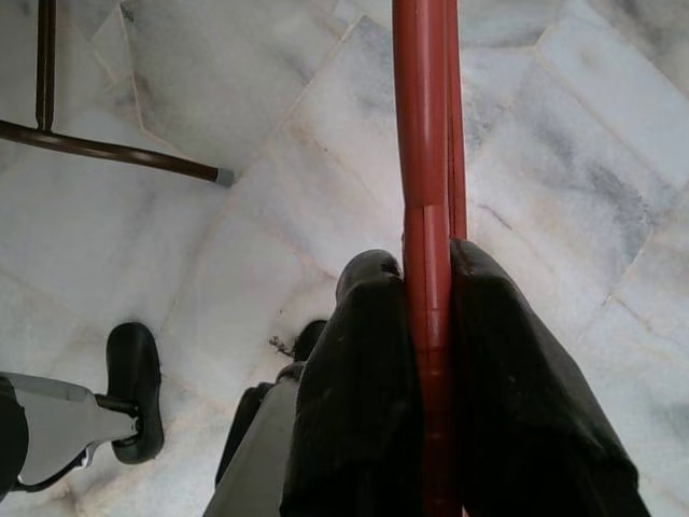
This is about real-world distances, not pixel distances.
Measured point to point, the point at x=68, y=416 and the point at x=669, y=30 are 37.2in apart.
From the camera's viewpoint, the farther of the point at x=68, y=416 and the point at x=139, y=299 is the point at x=139, y=299.
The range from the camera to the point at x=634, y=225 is 25.7in.
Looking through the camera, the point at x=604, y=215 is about 25.7in away.
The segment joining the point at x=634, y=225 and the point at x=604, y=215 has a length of 1.9in.
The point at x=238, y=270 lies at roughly 24.9in from the camera.
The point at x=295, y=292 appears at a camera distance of 24.8in.
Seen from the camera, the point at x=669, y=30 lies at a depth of 26.5in.
